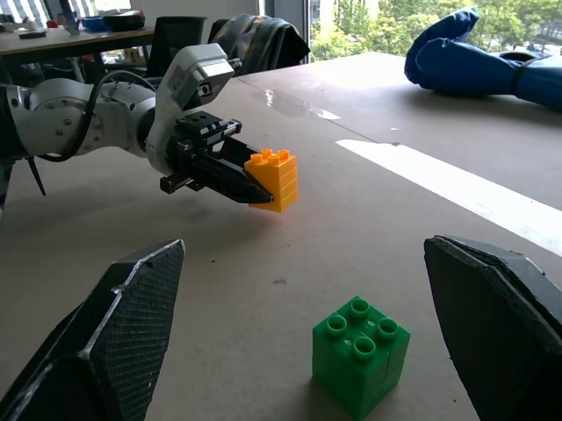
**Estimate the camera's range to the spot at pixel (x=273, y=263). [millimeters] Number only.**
251

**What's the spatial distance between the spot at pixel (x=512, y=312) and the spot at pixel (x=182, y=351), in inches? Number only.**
6.9

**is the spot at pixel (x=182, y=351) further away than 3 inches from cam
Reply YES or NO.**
YES

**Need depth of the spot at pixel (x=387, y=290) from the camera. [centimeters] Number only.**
22.2

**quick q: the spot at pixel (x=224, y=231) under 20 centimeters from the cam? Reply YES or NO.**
NO

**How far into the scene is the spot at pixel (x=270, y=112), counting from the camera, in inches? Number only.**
21.2

